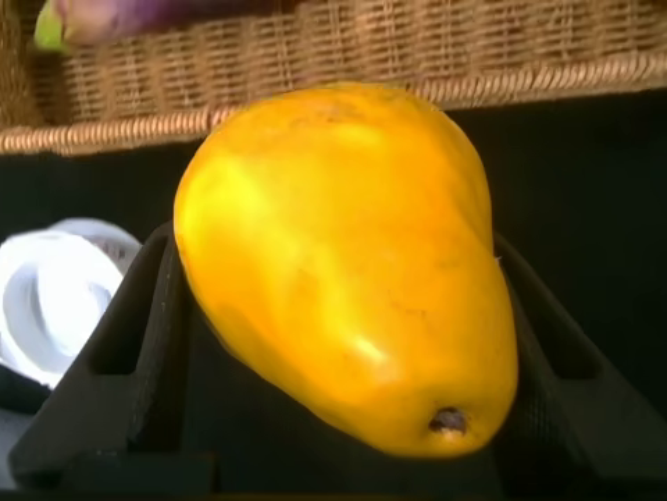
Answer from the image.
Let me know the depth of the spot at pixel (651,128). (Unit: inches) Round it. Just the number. 10
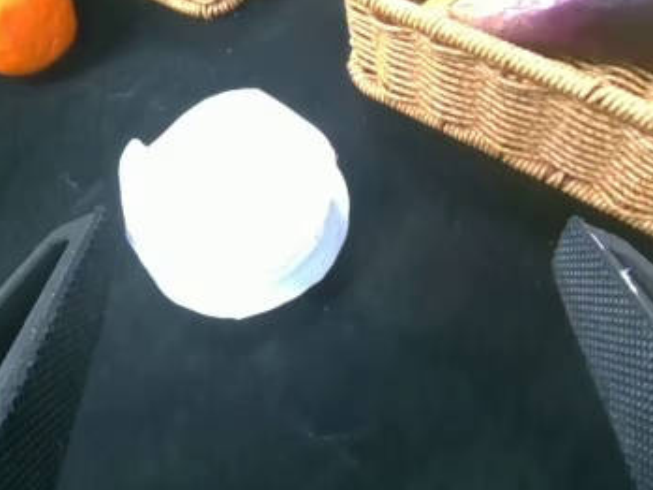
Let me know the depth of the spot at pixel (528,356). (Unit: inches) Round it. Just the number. 10
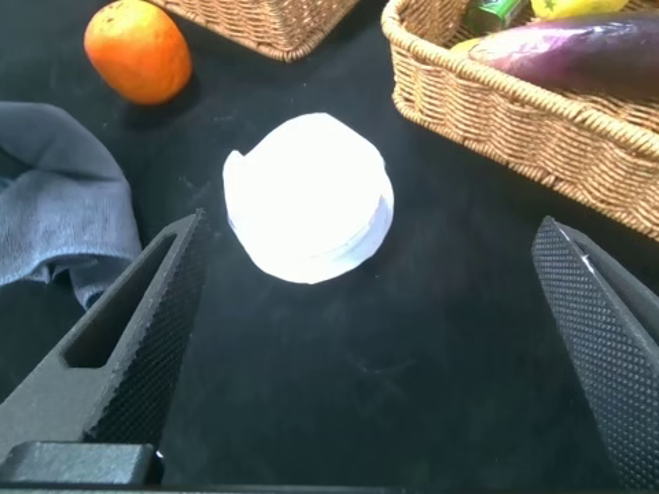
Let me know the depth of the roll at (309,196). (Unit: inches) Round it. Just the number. 11
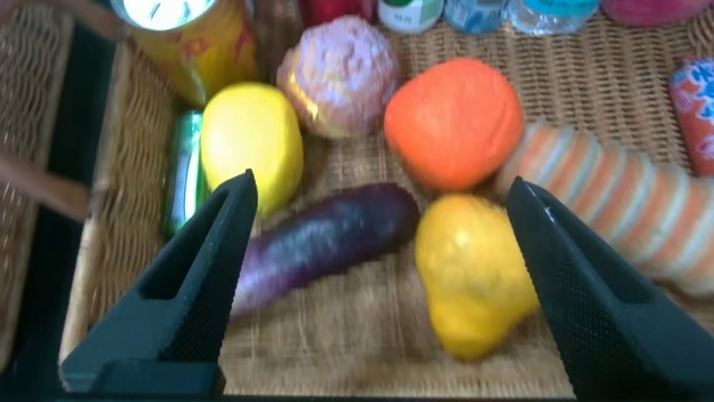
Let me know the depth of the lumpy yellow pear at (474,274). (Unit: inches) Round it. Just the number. 7
